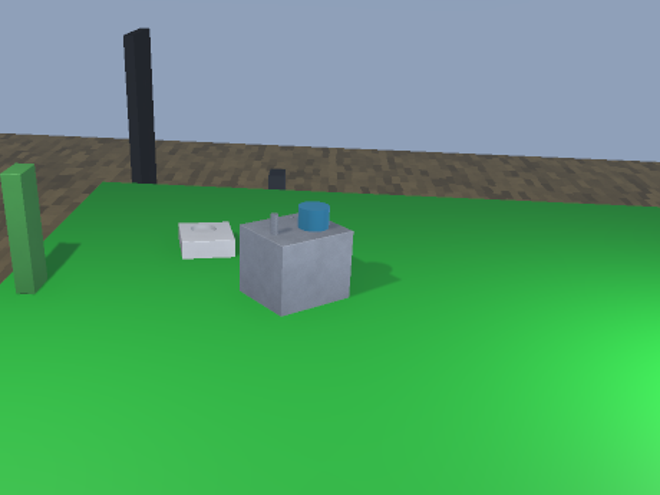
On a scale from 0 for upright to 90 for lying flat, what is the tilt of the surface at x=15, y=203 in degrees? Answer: 0 deg
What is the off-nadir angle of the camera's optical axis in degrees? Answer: 70 deg
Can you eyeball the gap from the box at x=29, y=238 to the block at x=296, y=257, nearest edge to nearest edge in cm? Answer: 22.0 centimetres
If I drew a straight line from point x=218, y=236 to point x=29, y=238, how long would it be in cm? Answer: 23.9 centimetres
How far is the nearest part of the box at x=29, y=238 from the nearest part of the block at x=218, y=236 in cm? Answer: 16.3 centimetres
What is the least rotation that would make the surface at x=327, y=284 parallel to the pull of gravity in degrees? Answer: 0 deg
